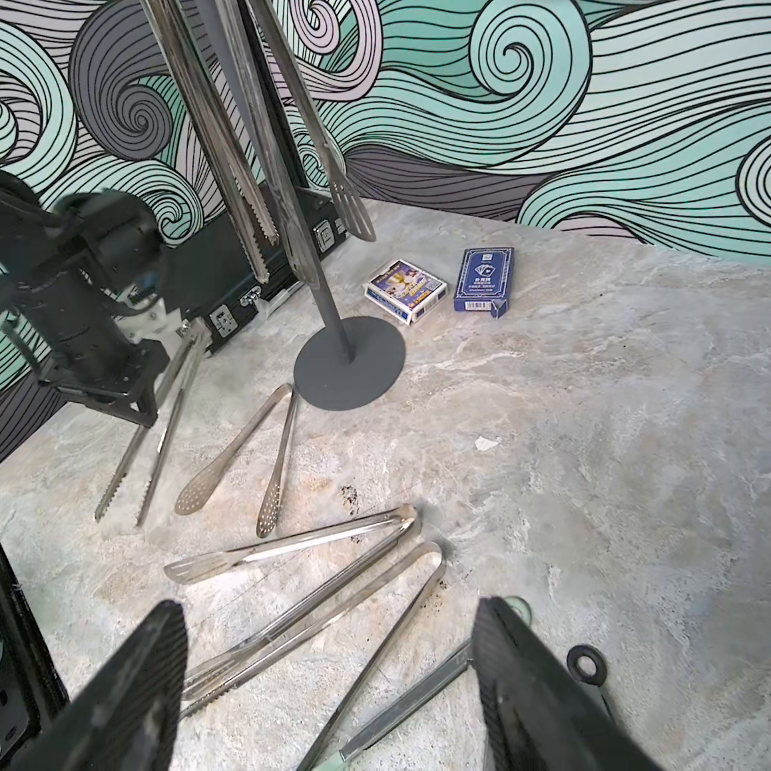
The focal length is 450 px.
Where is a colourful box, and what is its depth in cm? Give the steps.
Location: (403, 289)
Opposite edges: (389, 312), (420, 268)
Size in pixels = sqrt((420 - 389)^2 + (312 - 268)^2) = 54 px
Actual size: about 7.3 cm
Depth = focal length * actual size / size in pixels = 450 * 7.3 / 54 = 60.8 cm
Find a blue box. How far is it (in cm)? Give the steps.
Location: (483, 289)
Opposite edges: (459, 279), (510, 283)
Size in pixels = sqrt((510 - 459)^2 + (283 - 279)^2) = 51 px
Actual size: about 6.0 cm
Depth = focal length * actual size / size in pixels = 450 * 6.0 / 51 = 52.9 cm
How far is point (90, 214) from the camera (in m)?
0.37
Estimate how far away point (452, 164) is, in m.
0.66
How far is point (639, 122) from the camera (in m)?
0.48
